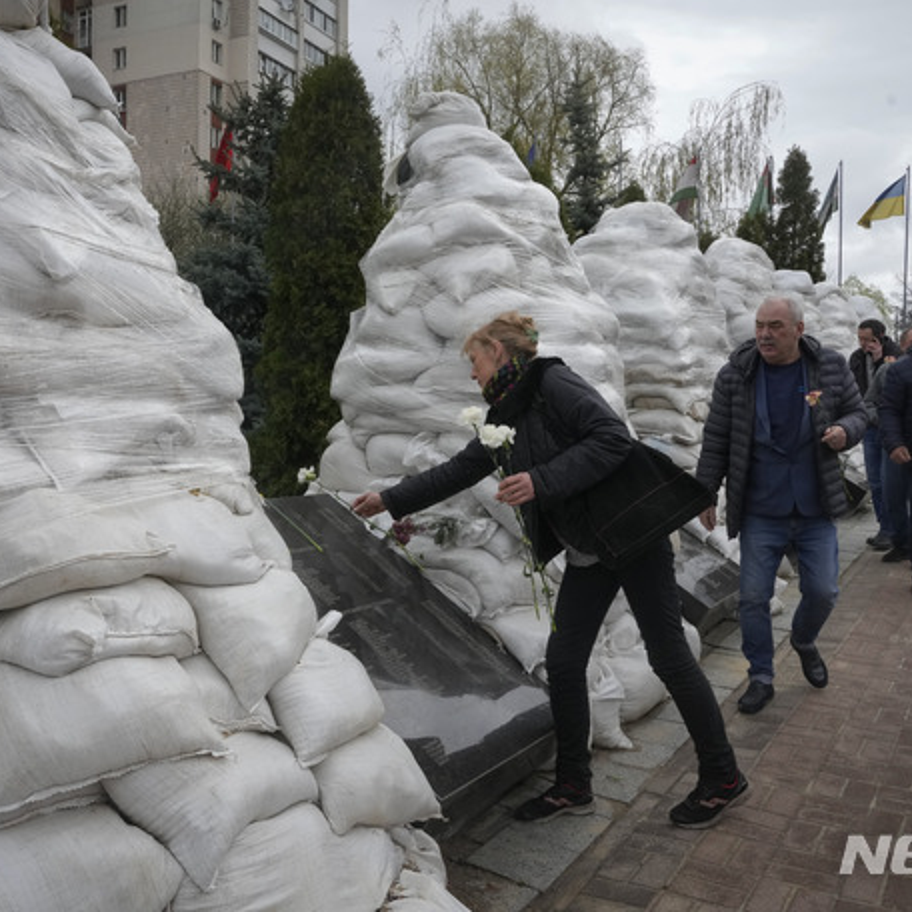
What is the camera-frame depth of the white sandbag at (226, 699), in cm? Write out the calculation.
Opposite edges: (180, 662), (277, 731)
Physical span parallel to the image plane ≈ 25.5 cm
Span in the image = √((277 - 180)² + (731 - 662)²) = 119 px
Focal length ≈ 920 px
Depth = focal length · physical span / span in the image = 920 · 25.5 / 119 = 197.1 cm
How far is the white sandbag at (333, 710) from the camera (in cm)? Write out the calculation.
Opposite edges: (313, 639), (370, 731)
Physical span parallel to the image plane ≈ 24.4 cm
Span in the image = √((370 - 313)² + (731 - 639)²) = 108 px
Depth = focal length · physical span / span in the image = 920 · 24.4 / 108 = 207.9 cm
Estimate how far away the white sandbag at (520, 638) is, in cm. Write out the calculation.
Opposite edges: (495, 613), (542, 664)
Physical span parallel to the image plane ≈ 25.9 cm
Span in the image = √((542 - 495)² + (664 - 613)²) = 69 px
Depth = focal length · physical span / span in the image = 920 · 25.9 / 69 = 345.3 cm
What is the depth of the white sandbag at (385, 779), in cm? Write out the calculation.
Opposite edges: (378, 725), (426, 821)
Physical span parallel to the image plane ≈ 24.4 cm
Span in the image = √((426 - 378)² + (821 - 725)²) = 107 px
Depth = focal length · physical span / span in the image = 920 · 24.4 / 107 = 209.8 cm
